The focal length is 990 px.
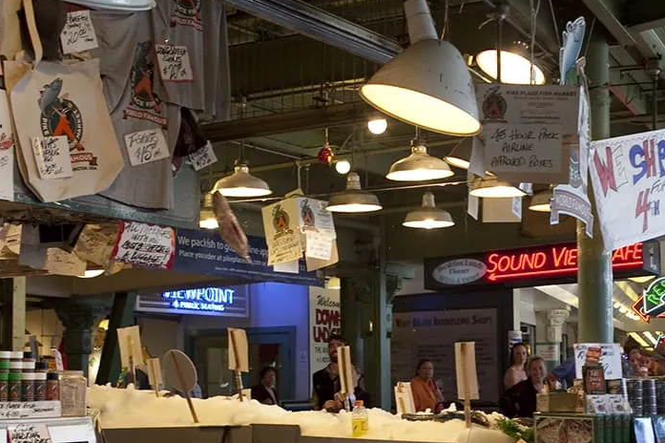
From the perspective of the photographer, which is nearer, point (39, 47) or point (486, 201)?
point (39, 47)

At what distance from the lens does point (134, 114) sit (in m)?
5.55

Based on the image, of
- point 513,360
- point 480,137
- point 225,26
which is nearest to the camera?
point 480,137

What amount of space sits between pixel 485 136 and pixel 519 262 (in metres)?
9.67

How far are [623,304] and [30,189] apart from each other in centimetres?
2069

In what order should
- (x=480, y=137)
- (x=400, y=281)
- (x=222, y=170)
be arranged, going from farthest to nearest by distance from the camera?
(x=400, y=281), (x=222, y=170), (x=480, y=137)

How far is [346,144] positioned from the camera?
41.5ft

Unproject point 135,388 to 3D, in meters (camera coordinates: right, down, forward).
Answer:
(-1.59, 1.35, 8.06)

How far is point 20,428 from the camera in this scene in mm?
3468

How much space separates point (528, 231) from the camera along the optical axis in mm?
6868

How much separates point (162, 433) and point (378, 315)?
8.83 m

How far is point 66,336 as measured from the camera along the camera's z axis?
14.8 metres

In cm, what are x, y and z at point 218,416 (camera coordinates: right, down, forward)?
(-81, 139, 701)

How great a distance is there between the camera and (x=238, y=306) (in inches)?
724

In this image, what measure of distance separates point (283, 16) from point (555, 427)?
8.33 feet

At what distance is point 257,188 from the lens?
332 inches

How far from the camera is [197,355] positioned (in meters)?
19.2

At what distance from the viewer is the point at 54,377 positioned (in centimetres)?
388

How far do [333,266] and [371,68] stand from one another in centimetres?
727

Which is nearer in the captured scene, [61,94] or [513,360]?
[61,94]

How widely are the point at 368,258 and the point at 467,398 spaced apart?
10.3 metres

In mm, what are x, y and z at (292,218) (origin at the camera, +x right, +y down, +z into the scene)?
(-286, -20, 7290)
